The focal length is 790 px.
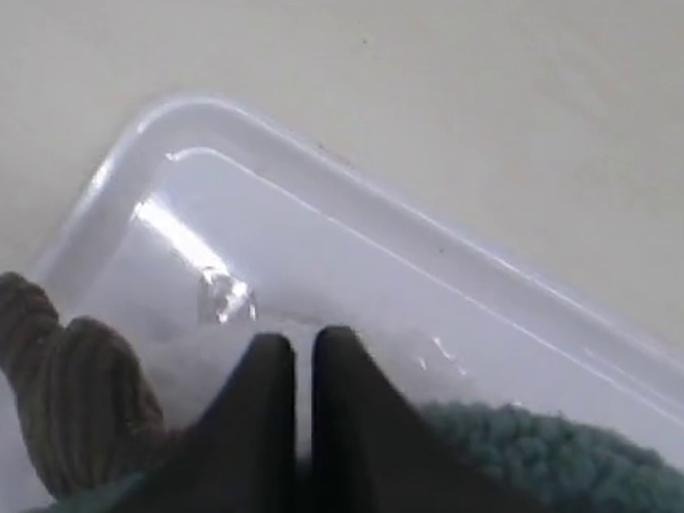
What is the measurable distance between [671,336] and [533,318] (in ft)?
0.159

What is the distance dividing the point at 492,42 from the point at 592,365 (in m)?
0.119

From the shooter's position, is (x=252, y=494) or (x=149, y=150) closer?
(x=252, y=494)

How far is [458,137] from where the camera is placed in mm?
288

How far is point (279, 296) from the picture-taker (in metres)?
0.278

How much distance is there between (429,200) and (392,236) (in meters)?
0.019

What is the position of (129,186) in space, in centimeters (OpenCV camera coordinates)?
(-7.4, -2.4, 27.1)

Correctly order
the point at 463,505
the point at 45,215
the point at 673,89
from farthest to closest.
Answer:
the point at 673,89 → the point at 45,215 → the point at 463,505

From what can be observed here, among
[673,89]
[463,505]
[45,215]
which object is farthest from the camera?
[673,89]

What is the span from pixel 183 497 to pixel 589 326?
23.6 cm

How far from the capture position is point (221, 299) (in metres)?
0.275

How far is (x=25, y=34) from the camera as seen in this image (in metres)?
0.270

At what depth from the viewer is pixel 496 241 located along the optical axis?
11.33 inches

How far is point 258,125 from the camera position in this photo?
27.7 centimetres

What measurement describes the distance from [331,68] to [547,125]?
0.080 meters

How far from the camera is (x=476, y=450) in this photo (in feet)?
0.393

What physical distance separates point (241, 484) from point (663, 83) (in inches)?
10.62

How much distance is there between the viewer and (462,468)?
8.0 centimetres

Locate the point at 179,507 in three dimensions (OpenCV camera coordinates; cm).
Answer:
(-1.4, 2.2, 7.0)

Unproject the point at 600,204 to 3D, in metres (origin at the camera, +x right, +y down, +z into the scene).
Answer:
(0.092, -0.019, 0.294)

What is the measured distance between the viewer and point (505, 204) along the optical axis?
289 millimetres

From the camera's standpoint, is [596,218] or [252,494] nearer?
[252,494]
